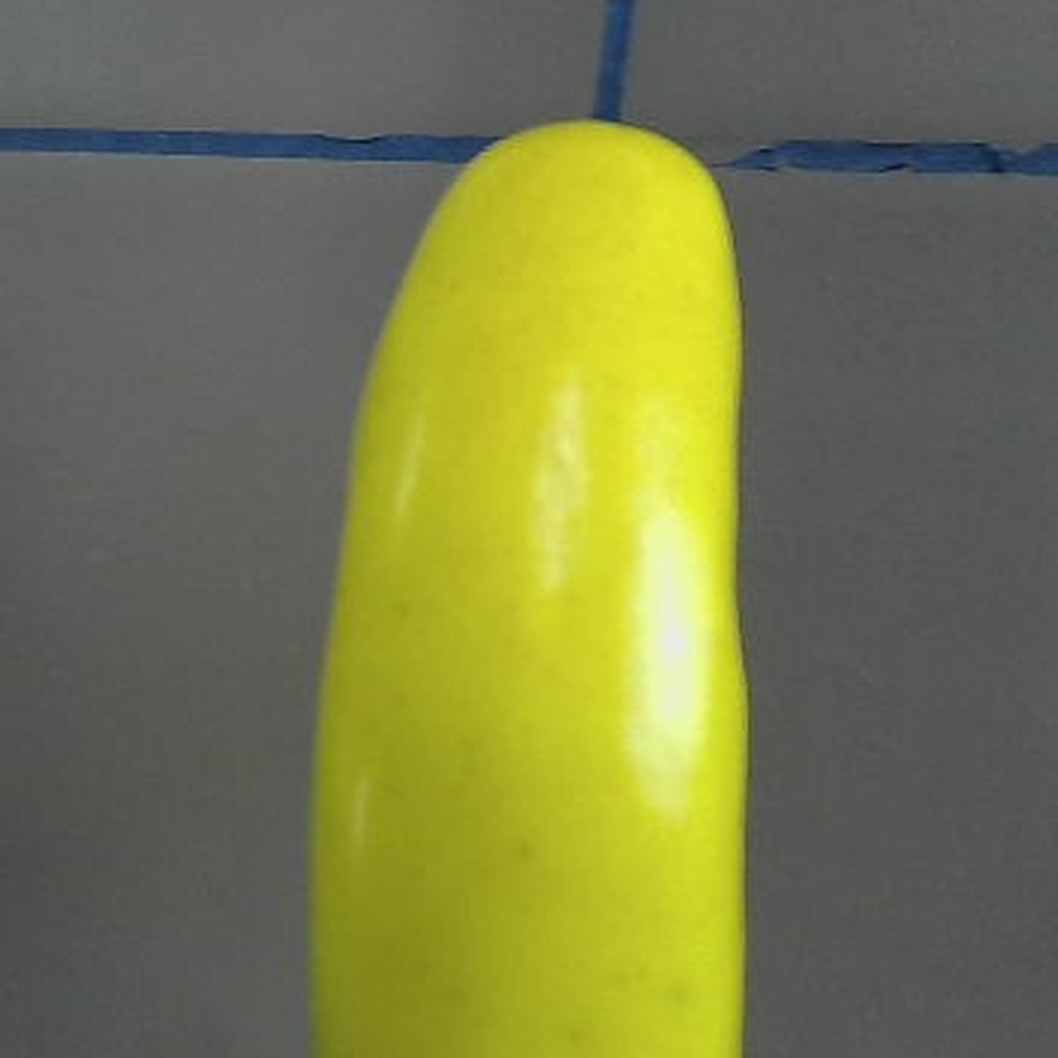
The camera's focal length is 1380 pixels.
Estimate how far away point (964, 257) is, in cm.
42.7
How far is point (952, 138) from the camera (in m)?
0.433
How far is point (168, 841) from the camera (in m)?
0.518
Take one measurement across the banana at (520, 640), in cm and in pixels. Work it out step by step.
True size ≈ 4.0 cm
Edge pixels: (330, 638), (738, 644)
Size in pixels = √((738 − 330)² + (644 − 638)²) = 408 px
